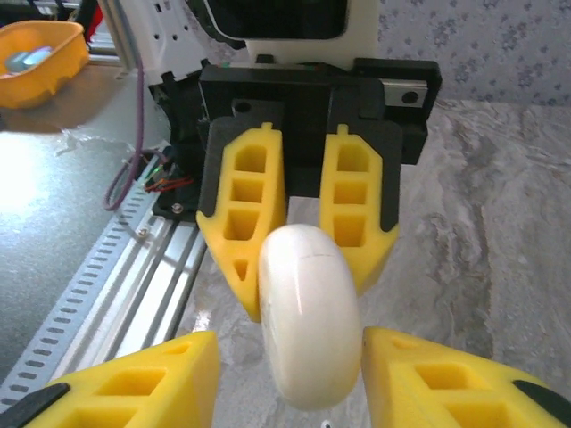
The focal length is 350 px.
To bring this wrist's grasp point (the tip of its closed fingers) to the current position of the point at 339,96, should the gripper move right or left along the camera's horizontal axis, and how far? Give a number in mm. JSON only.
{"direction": "right", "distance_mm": 19}

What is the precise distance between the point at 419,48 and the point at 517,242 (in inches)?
15.43

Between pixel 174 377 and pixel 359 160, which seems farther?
pixel 359 160

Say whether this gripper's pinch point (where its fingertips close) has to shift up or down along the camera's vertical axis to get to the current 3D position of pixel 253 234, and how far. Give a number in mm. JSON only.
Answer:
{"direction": "up", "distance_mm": 29}

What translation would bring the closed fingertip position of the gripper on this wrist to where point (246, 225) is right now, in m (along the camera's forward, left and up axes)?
(0.023, 0.014, 0.032)

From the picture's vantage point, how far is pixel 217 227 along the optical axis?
111mm

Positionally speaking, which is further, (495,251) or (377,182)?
(495,251)

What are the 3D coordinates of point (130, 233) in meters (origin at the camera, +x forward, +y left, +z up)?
(0.427, 0.193, -0.024)

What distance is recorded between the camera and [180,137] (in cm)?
42.1

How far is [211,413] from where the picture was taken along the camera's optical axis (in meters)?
0.085

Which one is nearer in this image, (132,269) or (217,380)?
(217,380)

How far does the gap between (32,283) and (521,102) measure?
32.98 inches

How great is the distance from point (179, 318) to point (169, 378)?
312 mm

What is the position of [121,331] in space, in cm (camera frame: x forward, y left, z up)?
(34.4, 16.5, -11.7)

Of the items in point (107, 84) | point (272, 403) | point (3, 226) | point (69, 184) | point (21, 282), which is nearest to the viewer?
point (272, 403)

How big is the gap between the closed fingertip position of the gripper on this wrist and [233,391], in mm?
249

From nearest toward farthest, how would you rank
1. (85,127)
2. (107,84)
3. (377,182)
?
(377,182) → (85,127) → (107,84)

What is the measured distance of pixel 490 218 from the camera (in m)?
0.437

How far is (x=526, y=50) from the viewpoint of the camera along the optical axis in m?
0.595

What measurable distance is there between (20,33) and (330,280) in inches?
37.06

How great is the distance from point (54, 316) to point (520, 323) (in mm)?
473

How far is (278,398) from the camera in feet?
0.991

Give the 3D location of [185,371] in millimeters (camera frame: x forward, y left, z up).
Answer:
(69, 20, -31)

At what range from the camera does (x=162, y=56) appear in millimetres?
363

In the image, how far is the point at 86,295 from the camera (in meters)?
0.372

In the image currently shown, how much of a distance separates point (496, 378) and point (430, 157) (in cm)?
50.2

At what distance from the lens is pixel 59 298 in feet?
1.218
